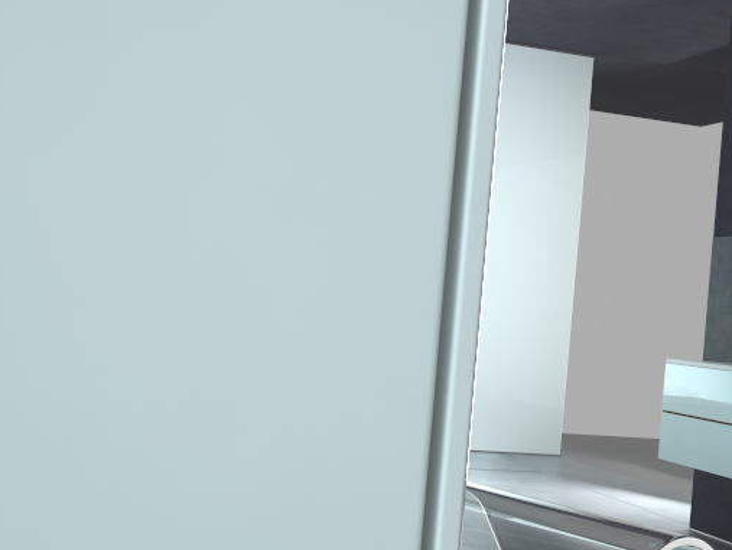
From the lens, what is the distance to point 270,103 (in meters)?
0.70

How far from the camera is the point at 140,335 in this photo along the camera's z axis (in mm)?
677

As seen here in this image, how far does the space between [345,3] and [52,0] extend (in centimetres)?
15

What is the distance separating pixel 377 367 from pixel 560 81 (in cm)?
1152

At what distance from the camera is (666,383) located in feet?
22.9

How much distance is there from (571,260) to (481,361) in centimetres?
129

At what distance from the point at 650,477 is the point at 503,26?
10.6 metres

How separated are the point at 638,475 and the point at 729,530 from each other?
3.43 m

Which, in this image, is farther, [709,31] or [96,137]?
[709,31]

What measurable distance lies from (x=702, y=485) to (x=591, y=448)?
17.3ft

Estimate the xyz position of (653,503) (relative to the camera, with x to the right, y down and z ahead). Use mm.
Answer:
(2067, 1641, 9086)

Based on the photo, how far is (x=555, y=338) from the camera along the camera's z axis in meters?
11.9

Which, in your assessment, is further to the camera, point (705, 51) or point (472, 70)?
point (705, 51)

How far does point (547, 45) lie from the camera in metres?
11.8

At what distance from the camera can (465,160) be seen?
2.41 feet

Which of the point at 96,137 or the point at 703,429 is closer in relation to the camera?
the point at 96,137

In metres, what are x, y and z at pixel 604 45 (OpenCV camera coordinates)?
(2.16, -2.08, 11.53)

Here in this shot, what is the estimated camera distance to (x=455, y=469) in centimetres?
72

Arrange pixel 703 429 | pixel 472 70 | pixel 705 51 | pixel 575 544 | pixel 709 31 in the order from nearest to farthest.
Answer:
pixel 472 70 < pixel 575 544 < pixel 703 429 < pixel 709 31 < pixel 705 51

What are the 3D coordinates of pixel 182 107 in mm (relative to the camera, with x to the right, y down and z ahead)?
(-96, -88, 684)

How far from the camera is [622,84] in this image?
13.2 m

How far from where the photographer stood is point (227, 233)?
2.26 ft

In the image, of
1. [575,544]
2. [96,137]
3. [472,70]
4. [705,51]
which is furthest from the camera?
[705,51]
